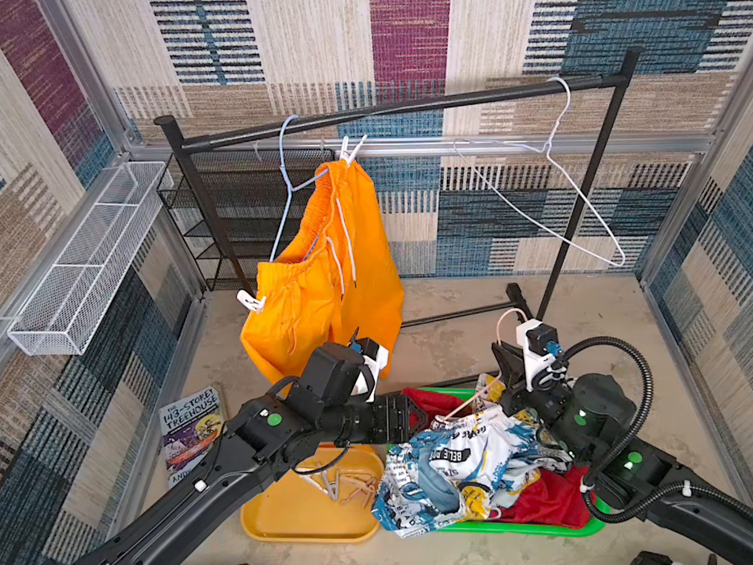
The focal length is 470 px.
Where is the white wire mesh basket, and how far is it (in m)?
(65, 310), 0.721 m
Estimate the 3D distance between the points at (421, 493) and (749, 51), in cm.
96.2
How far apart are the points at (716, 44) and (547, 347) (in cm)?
69.9
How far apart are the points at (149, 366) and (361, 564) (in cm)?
63.9
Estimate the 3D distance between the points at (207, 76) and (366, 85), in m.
0.29
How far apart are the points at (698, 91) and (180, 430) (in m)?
1.21
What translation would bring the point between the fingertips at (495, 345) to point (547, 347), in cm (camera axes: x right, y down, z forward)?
3.9, -0.3, -13.8
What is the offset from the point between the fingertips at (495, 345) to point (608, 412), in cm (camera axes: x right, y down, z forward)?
8.8, 6.7, -19.8
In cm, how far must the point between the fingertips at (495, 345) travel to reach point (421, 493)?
25.1
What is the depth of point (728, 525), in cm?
48.0
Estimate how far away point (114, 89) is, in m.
0.87
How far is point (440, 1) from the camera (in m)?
0.77
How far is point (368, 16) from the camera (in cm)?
78.2
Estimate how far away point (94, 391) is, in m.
0.86
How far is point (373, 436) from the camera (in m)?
0.64
